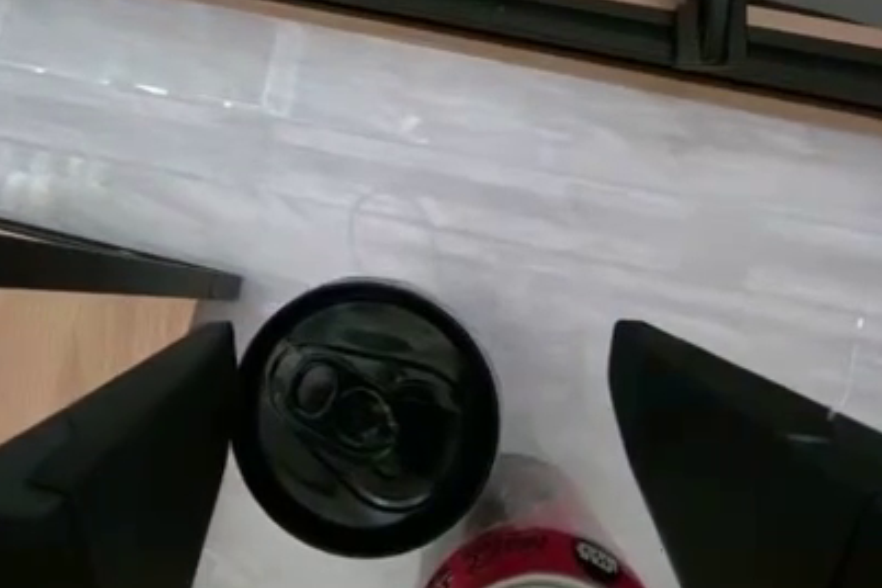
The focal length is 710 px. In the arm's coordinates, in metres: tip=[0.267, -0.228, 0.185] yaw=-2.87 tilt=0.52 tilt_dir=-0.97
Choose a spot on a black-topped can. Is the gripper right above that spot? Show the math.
Black-topped can: at (367, 435)
Spot straight below the gripper: (447, 357)
Gap right in the image ≈ -0.017 m
Gap up in the image ≈ -0.015 m
Image right, in the arm's axes = (cos(yaw), sin(yaw)) = (cos(-2.87), sin(-2.87)) = (-0.963, -0.268)
Image up, in the arm's axes = (-sin(yaw), cos(yaw)) = (0.268, -0.963)
Move = gap right · image right + gap up · image up = -0.017 · (-0.963, -0.268) + (-0.015) · (0.268, -0.963) = (0.012, 0.019) m
Target = tip + move = (0.267, -0.228) + (0.012, 0.019) = (0.279, -0.209) m
Length of the move = √(0.012² + 0.019²) = 0.022 m
Lined up (within 0.02 m)? 0.022 ≥ 0.02, so no
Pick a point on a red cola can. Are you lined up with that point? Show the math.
Red cola can: at (532, 578)
Spot straight below the gripper: (447, 357)
Gap right in the image ≈ 0.017 m
Gap up in the image ≈ -0.054 m
Image right, in the arm's axes = (cos(yaw), sin(yaw)) = (cos(-2.87), sin(-2.87)) = (-0.963, -0.268)
Image up, in the arm's axes = (-sin(yaw), cos(yaw)) = (0.268, -0.963)
Move = gap right · image right + gap up · image up = 0.017 · (-0.963, -0.268) + (-0.054) · (0.268, -0.963) = (-0.031, 0.047) m
Target = tip + move = (0.267, -0.228) + (-0.031, 0.047) = (0.236, -0.181) m
Length of the move = √((-0.031)² + 0.047²) = 0.056 m
Lined up (within 0.02 m)? 0.056 ≥ 0.02, so no
